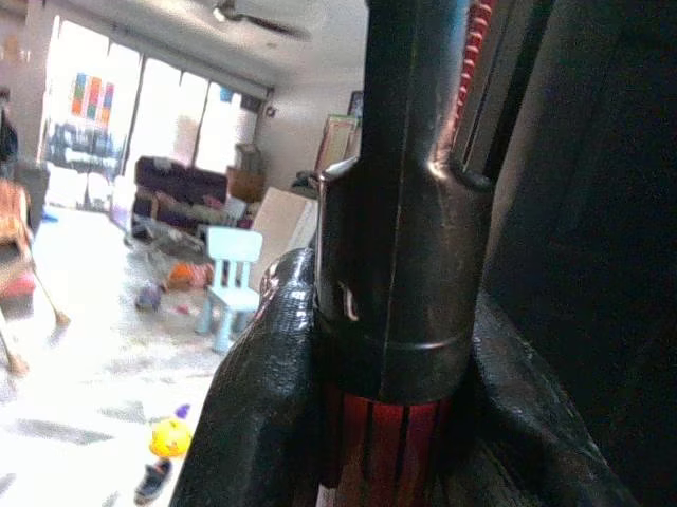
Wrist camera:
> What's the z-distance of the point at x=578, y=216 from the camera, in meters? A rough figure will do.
0.79 m
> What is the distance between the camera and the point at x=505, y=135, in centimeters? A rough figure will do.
85 cm
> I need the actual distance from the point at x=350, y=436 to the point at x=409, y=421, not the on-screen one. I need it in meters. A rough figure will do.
0.01 m
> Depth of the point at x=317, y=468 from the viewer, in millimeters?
67 mm
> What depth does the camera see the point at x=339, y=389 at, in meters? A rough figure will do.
0.06 m
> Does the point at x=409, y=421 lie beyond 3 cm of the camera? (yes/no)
yes
